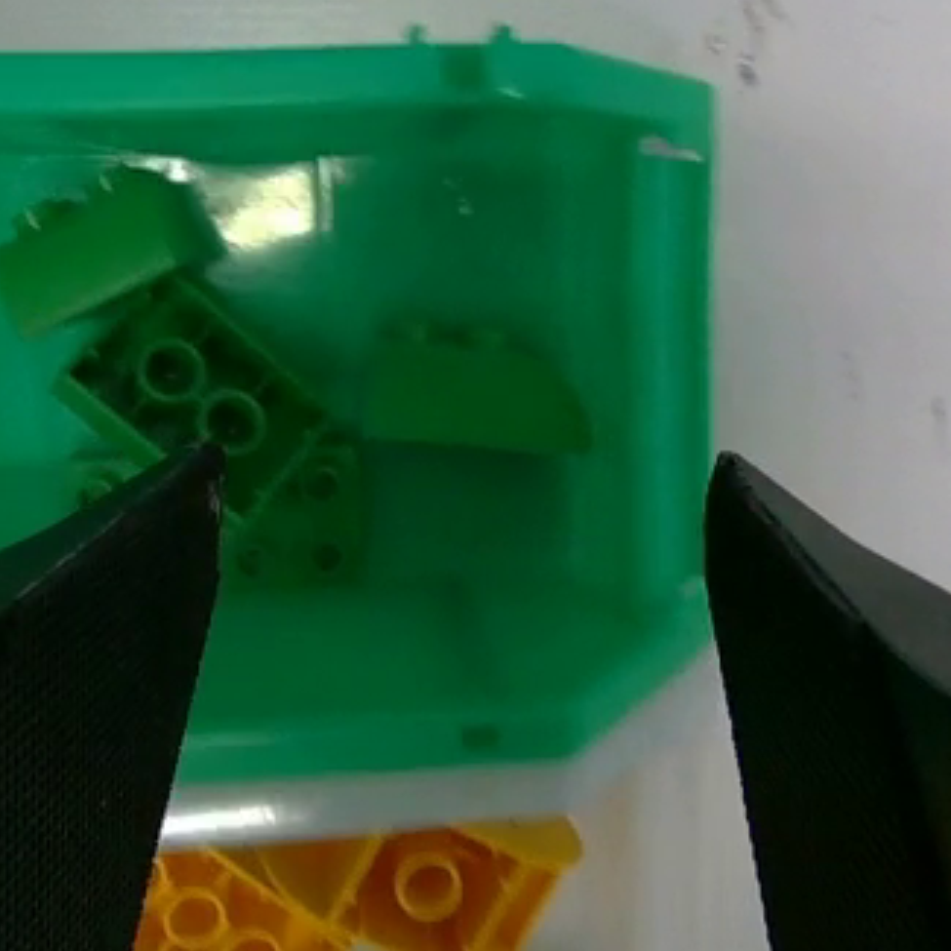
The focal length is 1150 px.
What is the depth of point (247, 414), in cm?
24.1
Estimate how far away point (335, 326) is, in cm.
26.0
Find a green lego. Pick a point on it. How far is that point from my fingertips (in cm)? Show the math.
Where the fingertips would meet: at (459, 468), depth ≈ 14.9 cm
Green lego: at (141, 223), depth ≈ 21.0 cm
Ahead = object depth − fingertip depth = 21.0 − 14.9 = 6.1 cm
Right of the fingertips ≈ -6.1 cm
Down from the fingertips ≈ -3.7 cm
Distance = √(ahead² + right² + down²) = √(6.1² + (-6.1)² + (-3.7)²) = 9.4 cm
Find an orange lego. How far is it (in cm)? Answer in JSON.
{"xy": [226, 946], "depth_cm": 24.7}
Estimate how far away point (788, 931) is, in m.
0.103
